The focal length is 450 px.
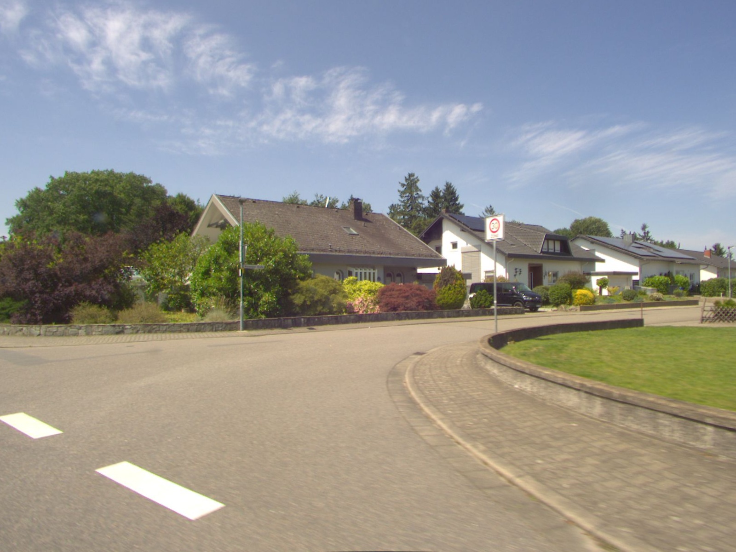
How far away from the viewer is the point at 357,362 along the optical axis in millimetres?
9640

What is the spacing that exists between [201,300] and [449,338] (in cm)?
1203

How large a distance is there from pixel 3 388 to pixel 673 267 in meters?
61.8

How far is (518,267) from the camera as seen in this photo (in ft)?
126

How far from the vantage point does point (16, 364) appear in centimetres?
989

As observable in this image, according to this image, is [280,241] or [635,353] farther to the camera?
[280,241]

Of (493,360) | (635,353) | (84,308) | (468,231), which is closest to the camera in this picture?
(493,360)

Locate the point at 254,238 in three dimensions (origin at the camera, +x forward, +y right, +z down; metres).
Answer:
(21.95, -5.48, -1.72)

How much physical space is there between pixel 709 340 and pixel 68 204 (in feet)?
307

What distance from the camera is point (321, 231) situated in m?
28.9

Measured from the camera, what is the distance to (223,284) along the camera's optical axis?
65.8ft

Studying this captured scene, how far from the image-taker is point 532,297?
28.7 meters

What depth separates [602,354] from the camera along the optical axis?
9.66m

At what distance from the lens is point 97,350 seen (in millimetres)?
12147

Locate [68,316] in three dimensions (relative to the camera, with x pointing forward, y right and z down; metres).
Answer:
(19.71, -12.84, 1.66)

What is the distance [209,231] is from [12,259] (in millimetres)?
13021

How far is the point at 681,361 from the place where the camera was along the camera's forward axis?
27.9ft

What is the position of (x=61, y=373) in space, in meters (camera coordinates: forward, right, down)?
(8.55, -5.70, 1.75)

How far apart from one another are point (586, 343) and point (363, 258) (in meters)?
17.1

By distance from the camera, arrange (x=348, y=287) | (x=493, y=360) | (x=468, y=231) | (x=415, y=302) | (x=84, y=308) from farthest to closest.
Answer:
(x=468, y=231) → (x=348, y=287) → (x=415, y=302) → (x=84, y=308) → (x=493, y=360)

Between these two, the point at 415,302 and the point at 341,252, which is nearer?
the point at 415,302

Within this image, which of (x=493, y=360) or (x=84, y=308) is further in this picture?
(x=84, y=308)

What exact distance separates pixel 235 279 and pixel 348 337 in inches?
324
